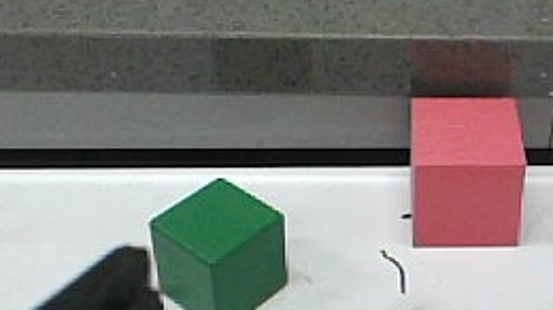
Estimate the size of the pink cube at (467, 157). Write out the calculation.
Physical span ~ 8.1 cm
Opposite edges: (467, 98), (467, 245)
Apparent span = 245 - 98 = 147 px
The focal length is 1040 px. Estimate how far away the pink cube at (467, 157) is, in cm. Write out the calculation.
Depth = focal length * physical span / apparent span = 1040 * 8.1 / 147 = 57.3 cm
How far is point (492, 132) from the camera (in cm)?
56.4
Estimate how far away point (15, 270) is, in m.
0.553
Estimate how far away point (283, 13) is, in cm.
59.4
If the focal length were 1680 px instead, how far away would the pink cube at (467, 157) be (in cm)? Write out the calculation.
Depth = focal length * physical span / apparent span = 1680 * 8.1 / 147 = 92.6 cm
